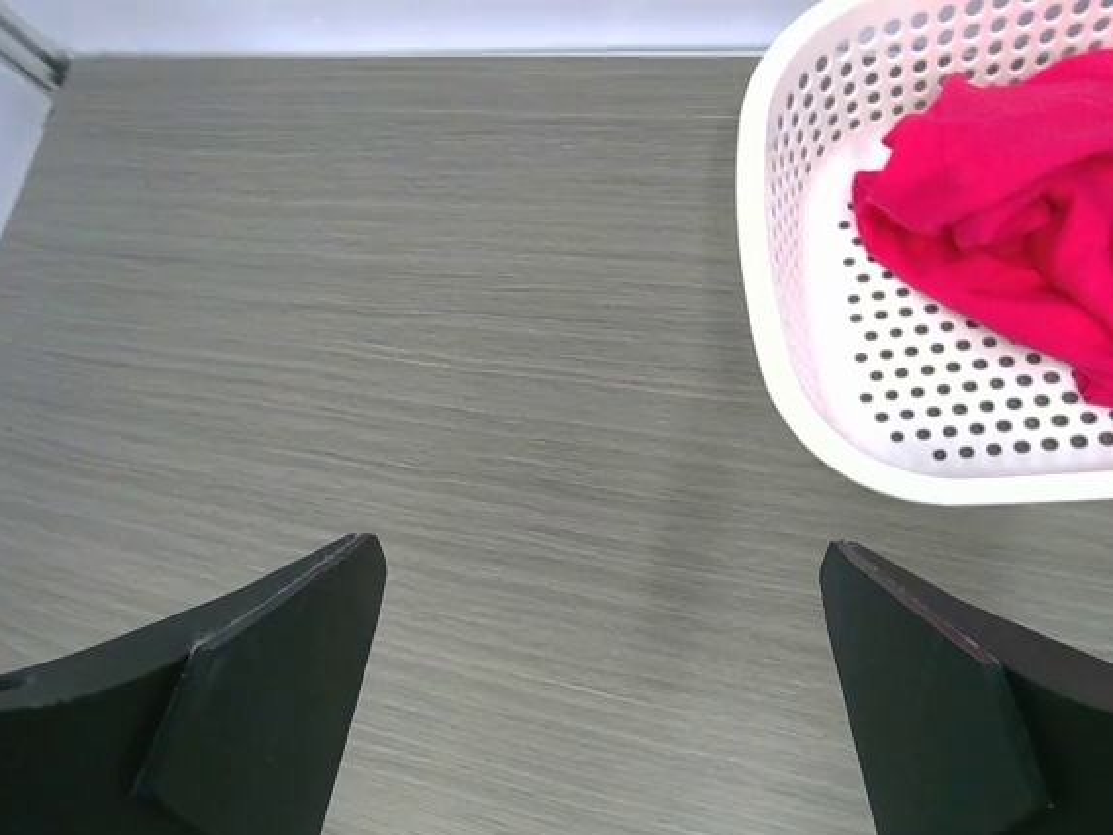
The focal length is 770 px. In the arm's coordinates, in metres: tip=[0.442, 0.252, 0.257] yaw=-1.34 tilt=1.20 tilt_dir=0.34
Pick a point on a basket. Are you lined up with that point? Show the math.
Basket: pixel (918, 402)
Spot straight below the gripper: (735, 654)
Gap right in the picture ≈ 0.094 m
Gap up in the picture ≈ 0.116 m
Picture right, in the arm's axes = (cos(yaw), sin(yaw)) = (cos(-1.34), sin(-1.34)) = (0.229, -0.973)
Picture up, in the arm's axes = (-sin(yaw), cos(yaw)) = (0.973, 0.229)
Move = gap right · picture right + gap up · picture up = 0.094 · (0.229, -0.973) + 0.116 · (0.973, 0.229) = (0.134, -0.065) m
New position = tip + move = (0.442, 0.252) + (0.134, -0.065) = (0.576, 0.187) m
Distance to move = √(0.134² + (-0.065)²) = 0.149 m
Lined up (within 0.02 m)? 0.149 ≥ 0.02, so no
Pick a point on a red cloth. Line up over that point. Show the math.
Red cloth: pixel (1041, 204)
Spot straight below the gripper: (735, 654)
Gap right in the picture ≈ 0.151 m
Gap up in the picture ≈ 0.189 m
Picture right, in the arm's axes = (cos(yaw), sin(yaw)) = (cos(-1.34), sin(-1.34)) = (0.229, -0.973)
Picture up, in the arm's axes = (-sin(yaw), cos(yaw)) = (0.973, 0.229)
Move = gap right · picture right + gap up · picture up = 0.151 · (0.229, -0.973) + 0.189 · (0.973, 0.229) = (0.218, -0.104) m
New position = tip + move = (0.442, 0.252) + (0.218, -0.104) = (0.660, 0.148) m
Distance to move = √(0.218² + (-0.104)²) = 0.242 m
Already lined up (within 0.02 m)? 0.242 ≥ 0.02, so no
